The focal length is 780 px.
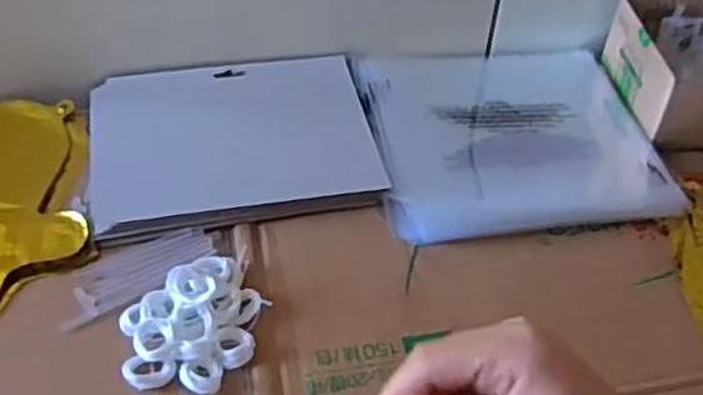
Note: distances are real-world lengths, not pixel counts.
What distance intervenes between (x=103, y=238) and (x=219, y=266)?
89 mm

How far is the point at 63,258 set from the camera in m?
0.534

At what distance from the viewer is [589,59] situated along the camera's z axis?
728 millimetres

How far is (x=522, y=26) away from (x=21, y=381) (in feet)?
1.662

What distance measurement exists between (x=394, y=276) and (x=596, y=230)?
159 millimetres

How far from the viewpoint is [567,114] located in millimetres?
656

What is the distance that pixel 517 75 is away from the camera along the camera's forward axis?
0.707 m

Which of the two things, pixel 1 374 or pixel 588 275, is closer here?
pixel 1 374

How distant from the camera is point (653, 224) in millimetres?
579

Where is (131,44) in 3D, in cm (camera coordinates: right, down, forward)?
(-19.2, -13.4, 70.8)

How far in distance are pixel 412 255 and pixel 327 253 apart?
0.195ft

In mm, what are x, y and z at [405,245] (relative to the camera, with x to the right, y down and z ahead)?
(39, 34, 555)

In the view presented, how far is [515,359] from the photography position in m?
0.273

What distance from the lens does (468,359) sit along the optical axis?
0.276 metres

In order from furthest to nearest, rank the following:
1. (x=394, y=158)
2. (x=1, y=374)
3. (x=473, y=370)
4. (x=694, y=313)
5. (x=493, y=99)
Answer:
(x=493, y=99), (x=394, y=158), (x=694, y=313), (x=1, y=374), (x=473, y=370)

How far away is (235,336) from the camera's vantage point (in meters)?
0.487

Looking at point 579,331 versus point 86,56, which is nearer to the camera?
point 579,331

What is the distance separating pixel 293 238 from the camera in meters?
0.555

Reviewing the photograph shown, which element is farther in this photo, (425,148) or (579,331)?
(425,148)

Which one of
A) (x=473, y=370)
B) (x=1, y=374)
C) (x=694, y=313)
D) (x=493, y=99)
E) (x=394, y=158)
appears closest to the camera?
(x=473, y=370)

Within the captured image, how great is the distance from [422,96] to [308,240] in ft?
0.589

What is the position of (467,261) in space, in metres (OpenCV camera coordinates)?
(0.081, 0.045, 0.547)
